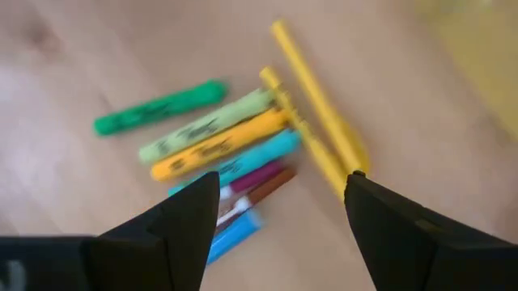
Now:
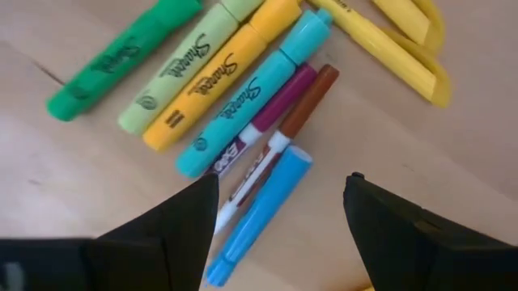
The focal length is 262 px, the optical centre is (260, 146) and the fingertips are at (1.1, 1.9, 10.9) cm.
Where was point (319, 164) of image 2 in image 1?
[267, 228]
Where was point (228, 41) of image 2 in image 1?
[231, 128]
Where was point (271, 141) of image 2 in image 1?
[239, 201]
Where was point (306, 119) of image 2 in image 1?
[266, 195]
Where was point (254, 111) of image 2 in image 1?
[233, 178]
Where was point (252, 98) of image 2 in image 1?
[234, 170]
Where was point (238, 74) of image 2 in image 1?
[229, 152]
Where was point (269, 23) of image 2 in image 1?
[259, 128]
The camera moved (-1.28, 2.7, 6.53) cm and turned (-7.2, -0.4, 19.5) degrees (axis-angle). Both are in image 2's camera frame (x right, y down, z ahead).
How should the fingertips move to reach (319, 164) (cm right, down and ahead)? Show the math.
Same point in image 1: (267, 228)
Lens distortion: small
Corrected for the turn = (267, 228) rotated by (7.2, 0.4, -19.5) degrees = (289, 187)
Parallax in x = 289 − 319 = -30 px
Pixels from centre = 289 − 260 = 29 px
Depth = (focal length × move right − pixels from centre × move ahead) ÷ parallax = (262 × (-1.28) − 29 × 6.53) ÷ (-30) = (-335.36 − 189.37) ÷ (-30) = -524.73 ÷ (-30) = 17.5 cm
Right of the camera = (x − centre x) × depth ÷ focal length = (319 − 260) × 17.5 ÷ 262 = 3.9 cm
Down from the camera = (y − centre y) × depth ÷ focal length = (164 − 146) × 17.5 ÷ 262 = 1.2 cm
From the fingertips = (right, down, depth) − fingertips = (3.9, 1.2, 17.5) − (1.1, 1.9, 10.9) = (2.8, -0.7, 6.6) cm
Between the fingers? no
